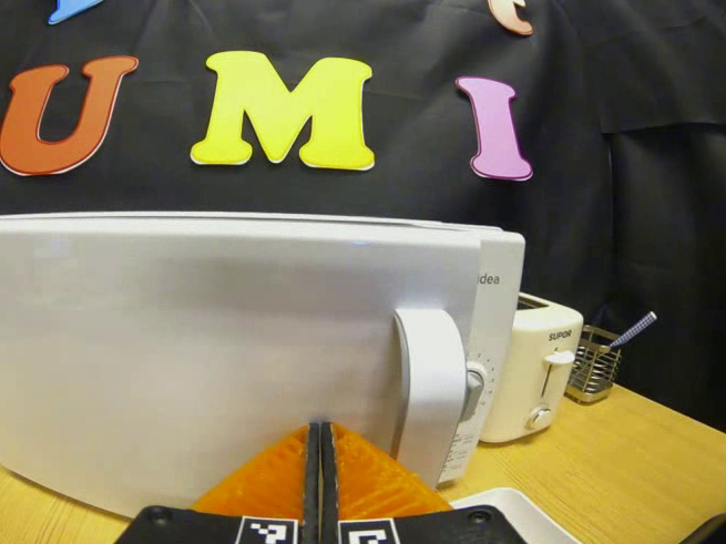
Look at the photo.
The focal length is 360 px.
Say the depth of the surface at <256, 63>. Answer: Approx. 20.9 inches
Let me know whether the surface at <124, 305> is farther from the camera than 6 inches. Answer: No
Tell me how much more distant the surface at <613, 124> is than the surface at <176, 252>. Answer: Approx. 22.8 inches
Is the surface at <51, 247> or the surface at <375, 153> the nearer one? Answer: The surface at <51, 247>
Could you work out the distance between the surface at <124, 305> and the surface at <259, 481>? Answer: Approx. 3.5 inches
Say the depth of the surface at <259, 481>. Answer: Approx. 3.6 inches
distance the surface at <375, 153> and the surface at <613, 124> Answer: Approx. 27.6 inches
